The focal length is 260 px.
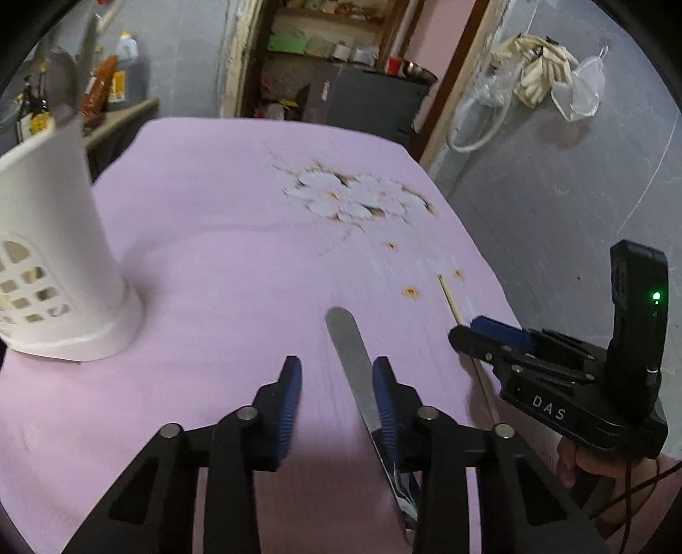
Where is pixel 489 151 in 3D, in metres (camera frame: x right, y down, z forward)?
(0.519, -0.496, 0.680)

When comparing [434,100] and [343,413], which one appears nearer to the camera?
[343,413]

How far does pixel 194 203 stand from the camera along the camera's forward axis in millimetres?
211

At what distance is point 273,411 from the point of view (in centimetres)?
8.2

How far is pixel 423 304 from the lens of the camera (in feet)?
0.65

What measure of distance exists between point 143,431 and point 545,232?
827 mm

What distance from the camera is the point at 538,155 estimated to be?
1.640ft

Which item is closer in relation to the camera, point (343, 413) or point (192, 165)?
point (343, 413)

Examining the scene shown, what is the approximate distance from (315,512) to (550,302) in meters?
0.71

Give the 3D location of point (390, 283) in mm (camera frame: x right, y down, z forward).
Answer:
(42, -11, 203)

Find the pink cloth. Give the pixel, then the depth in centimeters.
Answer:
[222,222], 20.4 centimeters

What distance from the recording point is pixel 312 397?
0.443ft

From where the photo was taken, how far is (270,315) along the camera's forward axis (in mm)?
161

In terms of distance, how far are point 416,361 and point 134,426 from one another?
17.7 centimetres

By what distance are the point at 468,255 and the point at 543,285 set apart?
49.1 cm

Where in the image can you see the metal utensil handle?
(350, 347)

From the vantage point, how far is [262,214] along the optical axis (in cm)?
22.3

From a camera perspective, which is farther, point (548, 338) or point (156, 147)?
point (156, 147)

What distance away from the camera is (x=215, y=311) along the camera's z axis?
15.3 centimetres
